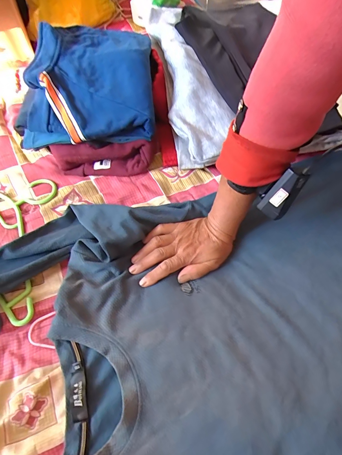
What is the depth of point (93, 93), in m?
0.499
